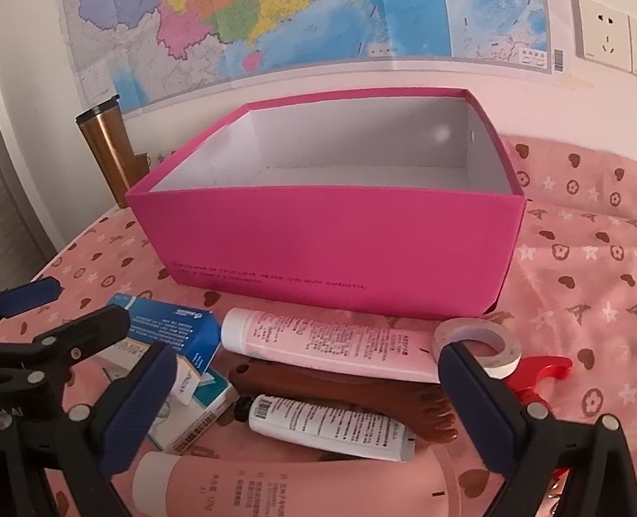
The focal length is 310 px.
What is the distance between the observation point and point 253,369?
18.8 cm

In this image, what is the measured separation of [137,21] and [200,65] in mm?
182

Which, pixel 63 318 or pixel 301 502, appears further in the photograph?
pixel 63 318

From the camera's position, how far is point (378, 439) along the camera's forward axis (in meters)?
0.140

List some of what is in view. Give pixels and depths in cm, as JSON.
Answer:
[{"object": "white tube", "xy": [329, 429], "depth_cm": 14.7}]

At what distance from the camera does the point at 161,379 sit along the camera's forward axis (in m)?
0.087

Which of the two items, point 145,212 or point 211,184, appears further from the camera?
point 211,184

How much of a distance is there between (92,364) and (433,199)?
29.7 centimetres

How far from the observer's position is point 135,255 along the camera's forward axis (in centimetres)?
34.7

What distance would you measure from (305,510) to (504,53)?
0.453 m

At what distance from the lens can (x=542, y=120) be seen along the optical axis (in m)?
0.294

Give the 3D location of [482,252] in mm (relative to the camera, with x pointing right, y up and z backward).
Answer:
(93, 3, -161)

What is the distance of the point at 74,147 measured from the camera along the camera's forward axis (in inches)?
26.75

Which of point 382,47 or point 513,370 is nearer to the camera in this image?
point 513,370

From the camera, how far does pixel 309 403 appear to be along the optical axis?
16.5cm

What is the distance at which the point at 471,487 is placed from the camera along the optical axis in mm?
118

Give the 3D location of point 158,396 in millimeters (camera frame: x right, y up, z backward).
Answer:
(-51, -44, -84)

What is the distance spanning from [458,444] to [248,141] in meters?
0.410
